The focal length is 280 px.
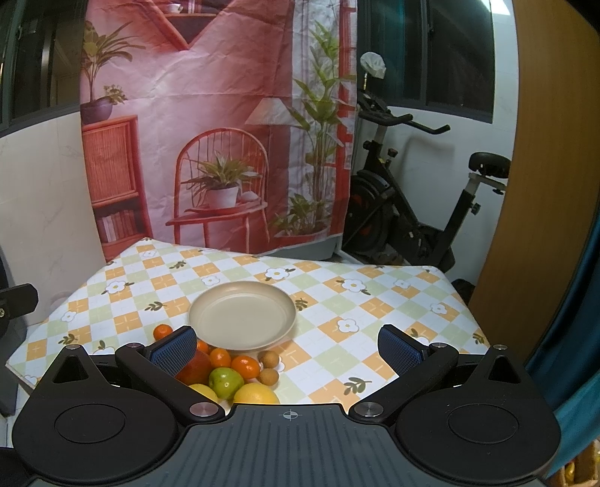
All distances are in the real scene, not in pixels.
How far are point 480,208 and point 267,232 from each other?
112.5 cm

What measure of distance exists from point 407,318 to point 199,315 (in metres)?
0.404

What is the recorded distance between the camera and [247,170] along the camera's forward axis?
112.8 centimetres

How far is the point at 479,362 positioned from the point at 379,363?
0.382 m

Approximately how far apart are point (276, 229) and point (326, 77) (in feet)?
2.574

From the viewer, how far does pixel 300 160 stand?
49.25 inches

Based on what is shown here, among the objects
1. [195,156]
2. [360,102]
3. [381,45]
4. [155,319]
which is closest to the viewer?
[155,319]

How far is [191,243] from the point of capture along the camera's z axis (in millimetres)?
1131

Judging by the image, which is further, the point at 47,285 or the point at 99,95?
the point at 47,285

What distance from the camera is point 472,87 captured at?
1047 millimetres

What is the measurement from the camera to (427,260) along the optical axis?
125.6 cm

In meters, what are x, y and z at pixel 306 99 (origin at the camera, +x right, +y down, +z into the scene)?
(0.092, -0.735, 1.116)

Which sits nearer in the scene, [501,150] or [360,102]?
[501,150]

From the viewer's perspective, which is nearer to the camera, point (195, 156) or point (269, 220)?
point (195, 156)

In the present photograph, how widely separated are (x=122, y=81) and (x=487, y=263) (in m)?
1.368

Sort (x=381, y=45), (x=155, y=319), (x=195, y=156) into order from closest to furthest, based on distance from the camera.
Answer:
1. (x=155, y=319)
2. (x=195, y=156)
3. (x=381, y=45)

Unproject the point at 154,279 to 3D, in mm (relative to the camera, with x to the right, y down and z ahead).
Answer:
(-317, 42, 621)

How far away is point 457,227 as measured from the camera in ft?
3.561

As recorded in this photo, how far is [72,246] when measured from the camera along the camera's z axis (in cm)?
105.4

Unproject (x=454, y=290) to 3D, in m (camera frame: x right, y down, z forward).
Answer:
(0.433, 0.073, 0.629)

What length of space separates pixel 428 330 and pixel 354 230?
1.182 metres

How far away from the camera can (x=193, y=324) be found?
1.529 ft

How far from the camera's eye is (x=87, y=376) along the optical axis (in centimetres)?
6.0
